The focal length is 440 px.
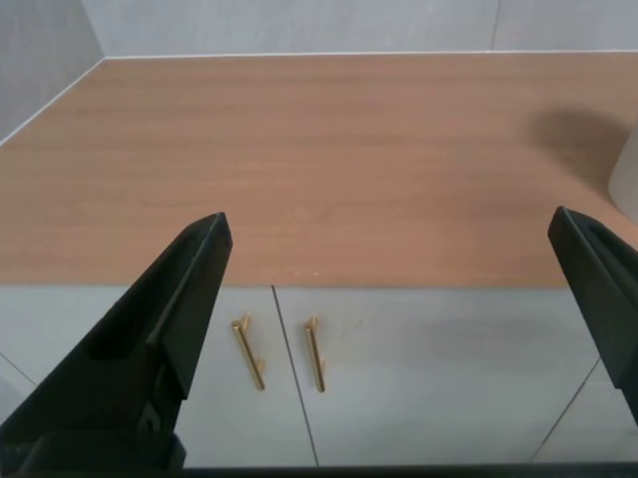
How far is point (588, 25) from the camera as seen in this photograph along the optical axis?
761mm

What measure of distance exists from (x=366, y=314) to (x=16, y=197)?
0.45 meters

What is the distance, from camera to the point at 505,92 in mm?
686

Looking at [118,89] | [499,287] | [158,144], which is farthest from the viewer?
[118,89]

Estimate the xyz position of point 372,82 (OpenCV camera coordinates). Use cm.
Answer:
(9.3, -26.8, 73.9)

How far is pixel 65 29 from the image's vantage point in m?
0.80

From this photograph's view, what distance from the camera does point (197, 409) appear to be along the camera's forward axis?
712 mm

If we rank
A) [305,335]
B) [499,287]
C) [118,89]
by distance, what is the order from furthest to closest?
[118,89] → [305,335] → [499,287]

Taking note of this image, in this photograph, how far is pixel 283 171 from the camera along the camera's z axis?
55.8 cm

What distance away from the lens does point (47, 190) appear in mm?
570

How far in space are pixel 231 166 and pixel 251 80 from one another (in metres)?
0.27

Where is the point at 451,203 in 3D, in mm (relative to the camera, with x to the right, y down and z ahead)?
(152, -41, 487)

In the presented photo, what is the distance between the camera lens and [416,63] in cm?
79.3

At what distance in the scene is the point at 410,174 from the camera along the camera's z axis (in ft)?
1.75

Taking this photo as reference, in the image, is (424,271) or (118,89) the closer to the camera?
(424,271)

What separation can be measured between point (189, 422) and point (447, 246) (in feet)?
1.86

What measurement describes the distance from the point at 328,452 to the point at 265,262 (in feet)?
1.92

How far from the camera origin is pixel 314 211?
1.625 feet

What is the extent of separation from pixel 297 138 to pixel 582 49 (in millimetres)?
614

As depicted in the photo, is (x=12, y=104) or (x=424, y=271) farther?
(x=12, y=104)

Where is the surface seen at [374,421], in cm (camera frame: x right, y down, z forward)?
(9.3, 30.8, 71.8)

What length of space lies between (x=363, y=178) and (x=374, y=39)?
429mm

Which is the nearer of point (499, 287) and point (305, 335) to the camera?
point (499, 287)
